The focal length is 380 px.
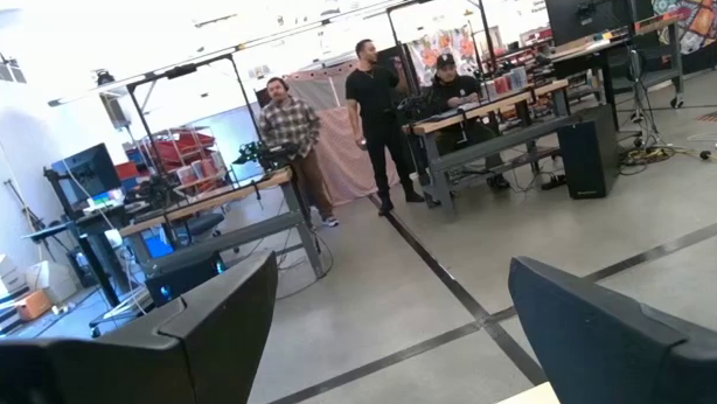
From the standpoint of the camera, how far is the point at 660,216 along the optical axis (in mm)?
2202

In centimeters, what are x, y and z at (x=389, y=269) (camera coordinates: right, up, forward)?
(22.0, -47.2, 266.5)

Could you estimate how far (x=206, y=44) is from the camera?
4.492 meters

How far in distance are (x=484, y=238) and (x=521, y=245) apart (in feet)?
1.058

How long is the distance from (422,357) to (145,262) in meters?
1.948

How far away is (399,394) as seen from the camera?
1.519 meters

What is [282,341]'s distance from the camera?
217.6 centimetres

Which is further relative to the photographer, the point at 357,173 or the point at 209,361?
the point at 357,173

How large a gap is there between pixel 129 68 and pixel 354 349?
4.034 m

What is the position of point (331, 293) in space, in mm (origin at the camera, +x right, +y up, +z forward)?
(-183, -622, 2579)

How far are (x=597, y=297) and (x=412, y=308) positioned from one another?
6.899 feet

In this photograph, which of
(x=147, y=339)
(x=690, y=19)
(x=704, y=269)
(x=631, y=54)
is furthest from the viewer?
(x=690, y=19)

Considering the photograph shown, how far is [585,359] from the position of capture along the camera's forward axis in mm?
76

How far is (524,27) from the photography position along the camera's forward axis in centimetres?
427.7

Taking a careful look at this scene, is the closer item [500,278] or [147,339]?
[147,339]

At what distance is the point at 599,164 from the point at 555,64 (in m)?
1.173

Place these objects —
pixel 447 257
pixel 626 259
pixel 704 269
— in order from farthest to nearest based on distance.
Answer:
pixel 447 257 > pixel 626 259 > pixel 704 269

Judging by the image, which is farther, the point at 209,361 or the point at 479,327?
the point at 479,327

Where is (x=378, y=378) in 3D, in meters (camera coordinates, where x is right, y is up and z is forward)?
(0.091, -0.773, 1.646)

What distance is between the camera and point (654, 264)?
1792 mm

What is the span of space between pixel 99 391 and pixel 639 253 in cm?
240.5

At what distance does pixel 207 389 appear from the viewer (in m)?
0.068

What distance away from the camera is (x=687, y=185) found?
248.4 centimetres
